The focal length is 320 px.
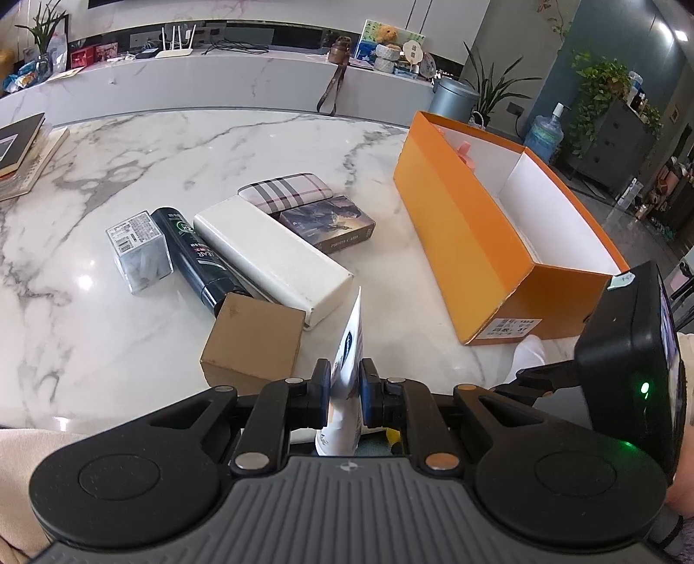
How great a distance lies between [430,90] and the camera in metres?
1.646

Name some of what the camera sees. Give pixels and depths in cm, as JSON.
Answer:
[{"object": "open orange box", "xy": [490, 243], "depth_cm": 26.3}, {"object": "dark bottle", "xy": [195, 256], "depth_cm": 24.7}, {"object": "white box", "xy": [273, 256], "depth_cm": 27.6}, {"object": "photo card box", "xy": [328, 224], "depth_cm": 33.2}, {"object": "plaid case", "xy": [286, 193], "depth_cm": 35.2}, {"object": "brown cardboard box", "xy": [252, 343], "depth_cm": 20.1}]

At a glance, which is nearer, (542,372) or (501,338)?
(542,372)

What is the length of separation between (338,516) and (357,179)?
0.453m

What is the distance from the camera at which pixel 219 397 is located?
0.086 m

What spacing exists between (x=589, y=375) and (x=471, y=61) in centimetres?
239.6

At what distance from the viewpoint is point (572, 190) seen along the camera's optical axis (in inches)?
85.79

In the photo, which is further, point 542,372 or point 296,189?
point 296,189

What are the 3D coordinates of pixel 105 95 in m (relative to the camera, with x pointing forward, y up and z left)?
(1.158, 1.071, 1.343)

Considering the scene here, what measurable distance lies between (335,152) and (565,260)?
395mm

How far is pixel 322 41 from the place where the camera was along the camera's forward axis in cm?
152.9

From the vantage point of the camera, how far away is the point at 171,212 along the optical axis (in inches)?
10.90

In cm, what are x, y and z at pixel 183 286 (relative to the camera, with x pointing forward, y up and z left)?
(26.8, 0.3, 15.0)

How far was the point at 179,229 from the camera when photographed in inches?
10.35

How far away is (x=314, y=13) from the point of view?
134.5 cm

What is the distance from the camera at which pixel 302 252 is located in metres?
0.288

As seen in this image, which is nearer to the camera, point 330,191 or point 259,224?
point 259,224

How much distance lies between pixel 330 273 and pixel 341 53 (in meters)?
1.711
